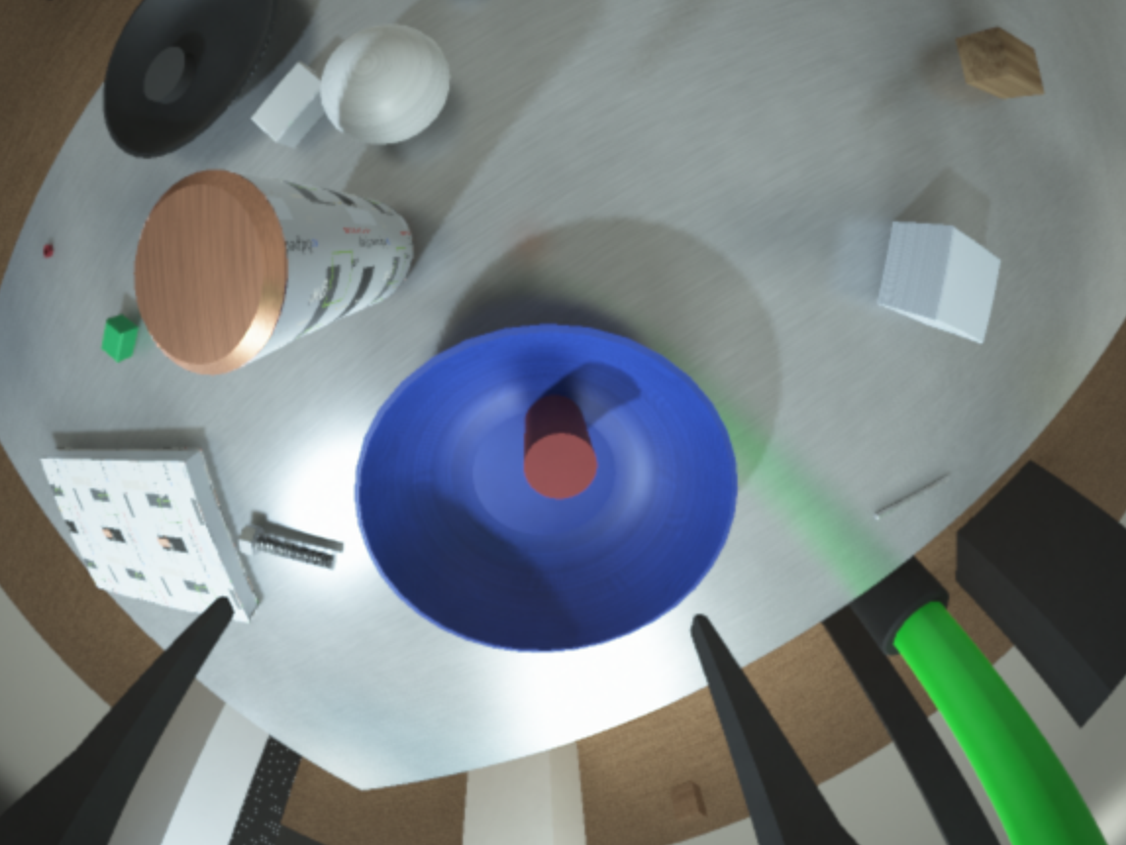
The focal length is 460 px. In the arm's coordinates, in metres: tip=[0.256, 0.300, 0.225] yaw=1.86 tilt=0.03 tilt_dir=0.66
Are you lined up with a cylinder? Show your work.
Cylinder: pixel (558, 447)
Going straight down, the gripper lands at: (491, 391)
Error right in the picture ≈ 0.030 m
Error up in the picture ≈ -0.010 m
Picture right, in the arm's axes = (cos(yaw), sin(yaw)) = (cos(1.86), sin(1.86)) = (-0.285, 0.958)
Picture up, in the arm's axes = (-sin(yaw), cos(yaw)) = (-0.958, -0.285)
Move = error right · picture right + error up · picture up = 0.030 · (-0.285, 0.958) + (-0.010) · (-0.958, -0.285) = (0.001, 0.032) m
New position = tip + move = (0.256, 0.300) + (0.001, 0.032) = (0.257, 0.332) m
Length of the move = √(0.001² + 0.032²) = 0.032 m
Lined up (within 0.02 m)? 0.032 ≥ 0.02, so no
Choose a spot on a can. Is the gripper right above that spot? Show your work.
Can: pixel (259, 265)
Going straight down, the gripper lands at: (491, 391)
Error right in the picture ≈ -0.042 m
Error up in the picture ≈ 0.071 m
Picture right, in the arm's axes = (cos(yaw), sin(yaw)) = (cos(1.86), sin(1.86)) = (-0.285, 0.958)
Picture up, in the arm's axes = (-sin(yaw), cos(yaw)) = (-0.958, -0.285)
Move = error right · picture right + error up · picture up = -0.042 · (-0.285, 0.958) + 0.071 · (-0.958, -0.285) = (-0.056, -0.060) m
New position = tip + move = (0.256, 0.300) + (-0.056, -0.060) = (0.200, 0.240) m
Length of the move = √((-0.056)² + (-0.060)²) = 0.082 m
Lined up (within 0.02 m)? 0.082 ≥ 0.02, so no
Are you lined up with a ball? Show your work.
Ball: pixel (385, 85)
Going straight down, the gripper lands at: (491, 391)
Error right in the picture ≈ -0.036 m
Error up in the picture ≈ 0.139 m
Picture right, in the arm's axes = (cos(yaw), sin(yaw)) = (cos(1.86), sin(1.86)) = (-0.285, 0.958)
Picture up, in the arm's axes = (-sin(yaw), cos(yaw)) = (-0.958, -0.285)
Move = error right · picture right + error up · picture up = -0.036 · (-0.285, 0.958) + 0.139 · (-0.958, -0.285) = (-0.123, -0.074) m
New position = tip + move = (0.256, 0.300) + (-0.123, -0.074) = (0.133, 0.226) m
Length of the move = √((-0.123)² + (-0.074)²) = 0.144 m
Lined up (within 0.02 m)? 0.144 ≥ 0.02, so no
